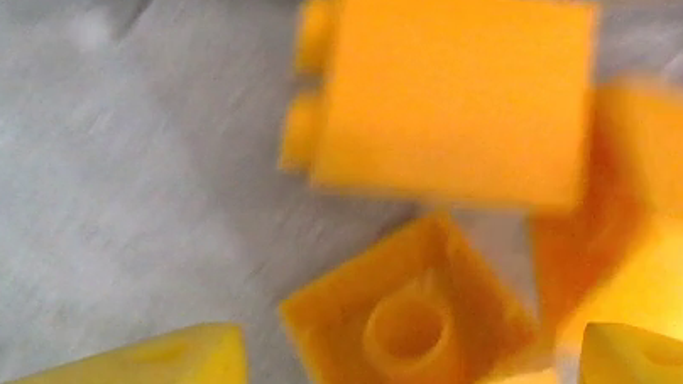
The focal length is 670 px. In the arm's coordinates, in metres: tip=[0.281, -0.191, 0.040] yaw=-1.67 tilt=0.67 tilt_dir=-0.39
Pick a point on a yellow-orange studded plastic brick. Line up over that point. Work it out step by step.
Yellow-orange studded plastic brick: pixel (430, 364)
Going straight down, the gripper lands at: (411, 360)
Gap right in the picture ≈ 0.002 m
Gap up in the picture ≈ -0.001 m
Picture right, in the arm's axes = (cos(yaw), sin(yaw)) = (cos(-1.67), sin(-1.67)) = (-0.099, -0.995)
Picture up, in the arm's axes = (-sin(yaw), cos(yaw)) = (0.995, -0.099)
Move = gap right * picture right + gap up * picture up = 0.002 * (-0.099, -0.995) + (-0.001) * (0.995, -0.099) = (-0.001, -0.002) m
Goal = tip + move = (0.281, -0.191) + (-0.001, -0.002) = (0.280, -0.193) m
Length of the move = sqrt((-0.001)^2 + (-0.002)^2) = 0.002 m
Lined up before moving (within 0.02 m)? 0.002 < 0.02, so yes
